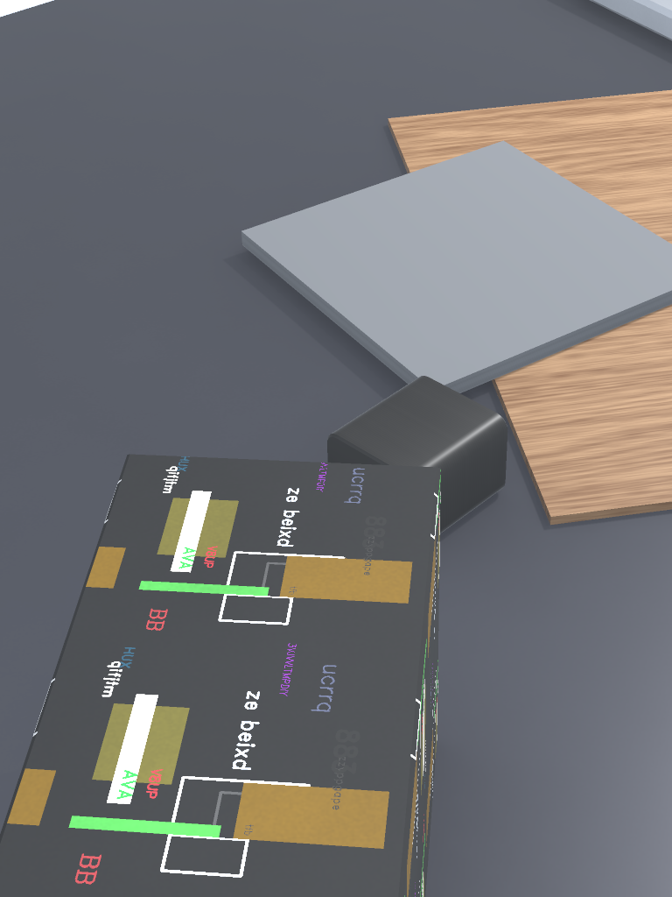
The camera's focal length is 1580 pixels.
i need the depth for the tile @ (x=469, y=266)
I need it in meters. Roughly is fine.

About 0.49 m.

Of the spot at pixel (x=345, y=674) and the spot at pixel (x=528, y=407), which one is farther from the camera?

The spot at pixel (x=528, y=407).

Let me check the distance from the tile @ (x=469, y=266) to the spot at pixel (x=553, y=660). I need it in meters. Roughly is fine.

About 0.16 m.

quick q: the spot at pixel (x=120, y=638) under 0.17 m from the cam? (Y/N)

N.

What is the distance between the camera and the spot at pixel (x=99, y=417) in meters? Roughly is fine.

About 0.45 m.

